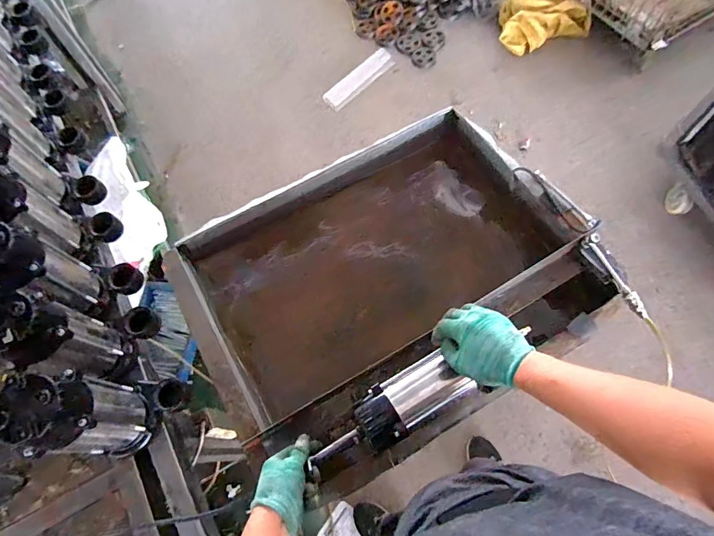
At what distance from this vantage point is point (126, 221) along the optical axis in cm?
129.5

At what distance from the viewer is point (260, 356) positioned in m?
0.91

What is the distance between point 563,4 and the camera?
6.324ft

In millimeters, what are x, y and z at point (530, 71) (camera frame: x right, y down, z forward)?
(837, -933, 2039)

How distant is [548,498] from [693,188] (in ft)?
5.30

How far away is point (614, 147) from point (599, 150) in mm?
58

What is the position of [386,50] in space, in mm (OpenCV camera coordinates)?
(145, -1052, 2088)

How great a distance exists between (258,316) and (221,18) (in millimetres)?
1862

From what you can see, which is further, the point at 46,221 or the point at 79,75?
the point at 79,75

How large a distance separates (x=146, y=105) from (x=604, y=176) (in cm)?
211.6

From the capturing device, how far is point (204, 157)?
6.398 ft

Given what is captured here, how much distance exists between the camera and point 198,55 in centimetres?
211.9

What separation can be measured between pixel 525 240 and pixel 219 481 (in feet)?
3.81

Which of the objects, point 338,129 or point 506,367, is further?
point 338,129

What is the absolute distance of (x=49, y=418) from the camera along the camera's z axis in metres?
0.51

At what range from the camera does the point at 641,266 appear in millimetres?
1669

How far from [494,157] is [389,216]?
0.26 m

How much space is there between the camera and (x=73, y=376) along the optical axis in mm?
549

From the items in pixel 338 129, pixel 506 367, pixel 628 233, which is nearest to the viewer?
pixel 506 367

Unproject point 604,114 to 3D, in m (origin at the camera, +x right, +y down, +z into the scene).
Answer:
(1.108, -0.678, 1.884)

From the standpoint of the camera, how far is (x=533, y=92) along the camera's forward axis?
2.03 meters

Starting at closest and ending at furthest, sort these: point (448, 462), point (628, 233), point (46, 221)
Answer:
1. point (46, 221)
2. point (448, 462)
3. point (628, 233)

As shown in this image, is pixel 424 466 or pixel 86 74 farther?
pixel 86 74
